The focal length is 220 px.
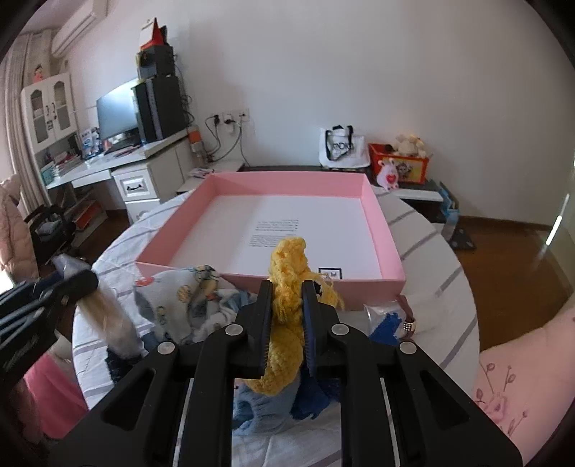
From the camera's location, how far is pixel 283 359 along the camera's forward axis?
0.310ft

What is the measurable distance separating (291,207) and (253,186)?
92 mm

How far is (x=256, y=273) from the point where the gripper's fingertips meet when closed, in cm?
13.5

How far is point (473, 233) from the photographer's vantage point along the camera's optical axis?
1.401 m

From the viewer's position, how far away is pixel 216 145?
140.8 cm

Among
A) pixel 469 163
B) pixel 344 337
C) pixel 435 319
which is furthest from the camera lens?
pixel 469 163

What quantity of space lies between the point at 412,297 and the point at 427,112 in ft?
4.777

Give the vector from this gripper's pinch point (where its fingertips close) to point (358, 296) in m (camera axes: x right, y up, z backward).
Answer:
(0.068, -0.023, -0.065)

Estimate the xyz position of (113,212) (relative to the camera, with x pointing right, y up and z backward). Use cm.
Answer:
(-197.4, 23.1, -198.0)

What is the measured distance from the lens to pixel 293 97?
117.8 cm

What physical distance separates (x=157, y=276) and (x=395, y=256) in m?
0.223

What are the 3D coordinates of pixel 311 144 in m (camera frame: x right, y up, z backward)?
(0.169, 0.569, -1.351)

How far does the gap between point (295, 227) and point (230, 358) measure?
0.272 meters

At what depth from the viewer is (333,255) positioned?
27.7 cm

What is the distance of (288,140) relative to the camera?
1357 millimetres

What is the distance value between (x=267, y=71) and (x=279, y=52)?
0.148 meters

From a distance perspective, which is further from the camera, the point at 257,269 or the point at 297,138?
the point at 297,138

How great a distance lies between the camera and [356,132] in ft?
4.135

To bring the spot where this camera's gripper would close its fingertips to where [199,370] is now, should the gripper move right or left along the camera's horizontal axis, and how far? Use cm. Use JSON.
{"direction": "left", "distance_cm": 2.7}

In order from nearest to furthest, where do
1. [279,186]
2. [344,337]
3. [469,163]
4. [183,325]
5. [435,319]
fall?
[344,337] < [183,325] < [435,319] < [279,186] < [469,163]

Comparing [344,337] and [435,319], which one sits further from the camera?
[435,319]

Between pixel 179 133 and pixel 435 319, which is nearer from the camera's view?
pixel 435 319

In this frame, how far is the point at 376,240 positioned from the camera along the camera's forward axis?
11.11 inches

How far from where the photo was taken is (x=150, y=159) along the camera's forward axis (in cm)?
98.1

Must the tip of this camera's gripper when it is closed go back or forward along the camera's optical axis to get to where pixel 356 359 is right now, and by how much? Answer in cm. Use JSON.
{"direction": "back", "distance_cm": 7.0}

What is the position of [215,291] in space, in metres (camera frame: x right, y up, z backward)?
(-0.061, -0.052, -0.183)

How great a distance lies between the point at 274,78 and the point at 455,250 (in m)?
1.716
